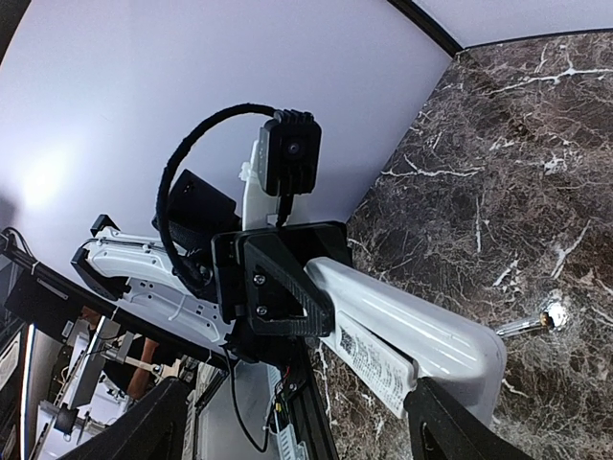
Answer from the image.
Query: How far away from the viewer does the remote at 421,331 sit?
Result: Around 10.0 centimeters
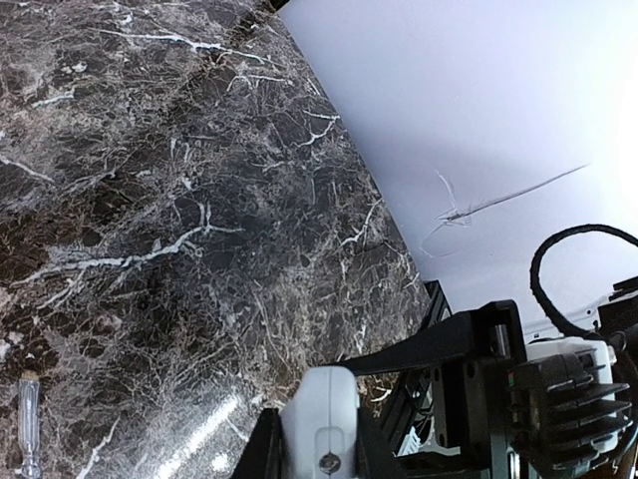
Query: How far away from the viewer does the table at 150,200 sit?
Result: Around 27.9 centimeters
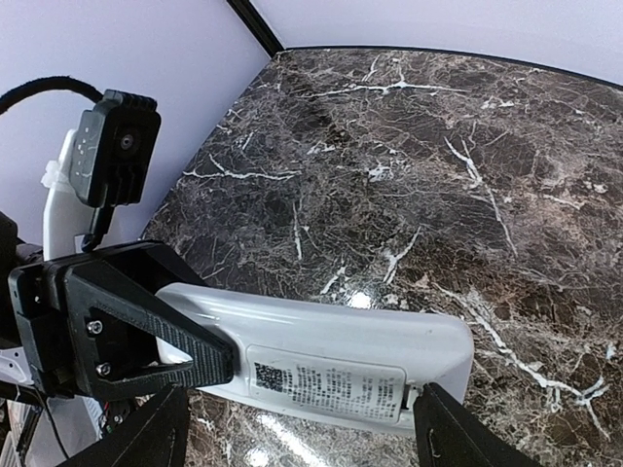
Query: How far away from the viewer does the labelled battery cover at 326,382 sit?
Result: Around 10.4 centimeters
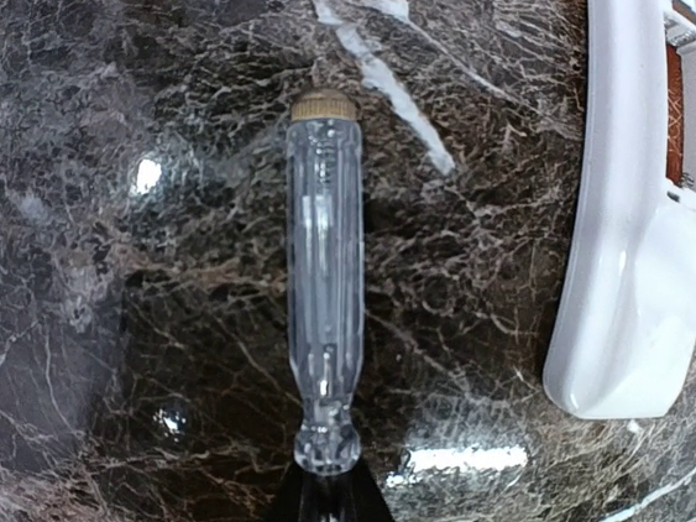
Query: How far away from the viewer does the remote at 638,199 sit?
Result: Around 8.0 centimeters
